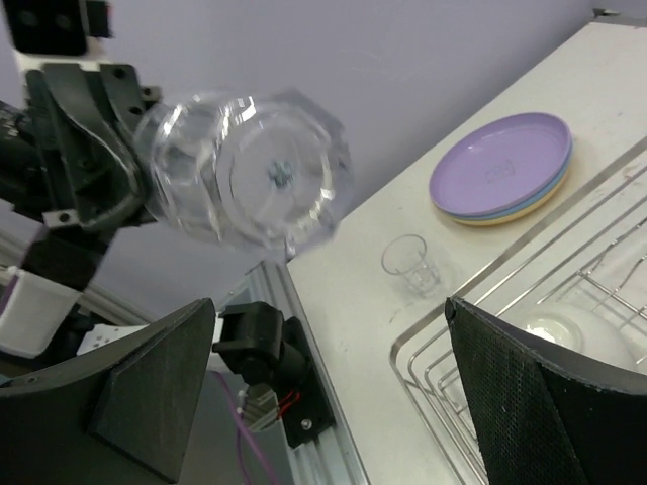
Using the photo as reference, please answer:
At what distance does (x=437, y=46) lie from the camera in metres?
0.679

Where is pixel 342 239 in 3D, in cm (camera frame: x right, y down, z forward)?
(1.9, -1.6, 72.0)

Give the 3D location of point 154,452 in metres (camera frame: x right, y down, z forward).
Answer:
(-0.044, 0.051, 0.099)

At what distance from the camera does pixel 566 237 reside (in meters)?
0.477

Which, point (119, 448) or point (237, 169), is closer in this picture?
point (119, 448)

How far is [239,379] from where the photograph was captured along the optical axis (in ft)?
2.100

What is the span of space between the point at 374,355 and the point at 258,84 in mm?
446

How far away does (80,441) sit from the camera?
0.070 meters

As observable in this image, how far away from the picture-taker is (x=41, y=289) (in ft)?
1.062

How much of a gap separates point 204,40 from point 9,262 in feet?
1.519

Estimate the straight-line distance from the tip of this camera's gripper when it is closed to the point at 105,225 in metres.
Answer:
0.150

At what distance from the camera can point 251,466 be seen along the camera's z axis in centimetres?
52.7

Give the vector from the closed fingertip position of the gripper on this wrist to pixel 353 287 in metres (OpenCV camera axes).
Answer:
(0.036, 0.043, 0.480)

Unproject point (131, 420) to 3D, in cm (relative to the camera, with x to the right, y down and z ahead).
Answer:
(-4.5, 3.8, 8.8)

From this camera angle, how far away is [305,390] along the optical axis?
53.9 cm

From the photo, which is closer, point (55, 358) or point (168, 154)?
point (168, 154)

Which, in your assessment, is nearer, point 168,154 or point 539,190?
point 168,154

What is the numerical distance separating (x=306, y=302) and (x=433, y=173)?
11.62 inches

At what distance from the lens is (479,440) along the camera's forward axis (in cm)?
11.5

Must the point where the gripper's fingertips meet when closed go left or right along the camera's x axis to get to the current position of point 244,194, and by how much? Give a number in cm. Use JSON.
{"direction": "left", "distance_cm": 3.0}

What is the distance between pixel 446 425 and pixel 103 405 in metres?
0.413

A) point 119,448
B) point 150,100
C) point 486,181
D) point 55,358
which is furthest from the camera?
point 486,181

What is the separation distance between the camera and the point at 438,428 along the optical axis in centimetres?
42.8

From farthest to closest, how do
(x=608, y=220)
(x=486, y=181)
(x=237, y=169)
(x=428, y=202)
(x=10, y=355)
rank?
(x=428, y=202), (x=486, y=181), (x=608, y=220), (x=10, y=355), (x=237, y=169)

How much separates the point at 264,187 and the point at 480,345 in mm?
88

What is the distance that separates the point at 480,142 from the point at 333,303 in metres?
0.346

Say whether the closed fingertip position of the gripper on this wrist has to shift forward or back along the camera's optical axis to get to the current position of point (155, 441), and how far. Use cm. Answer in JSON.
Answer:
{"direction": "back", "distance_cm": 5.0}
